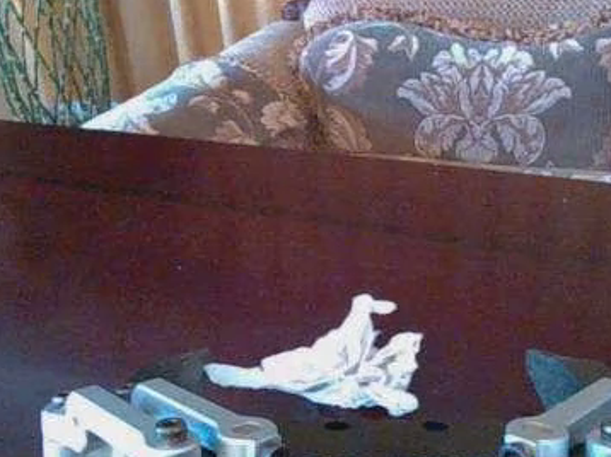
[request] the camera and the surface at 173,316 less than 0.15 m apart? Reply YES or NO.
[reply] NO
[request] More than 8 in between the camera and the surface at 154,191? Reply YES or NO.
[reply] YES
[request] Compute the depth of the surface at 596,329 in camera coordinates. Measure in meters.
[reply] Approximately 0.244 m
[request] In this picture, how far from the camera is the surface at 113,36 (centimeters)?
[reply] Approximately 255.4 cm
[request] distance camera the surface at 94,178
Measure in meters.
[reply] Approximately 0.404 m
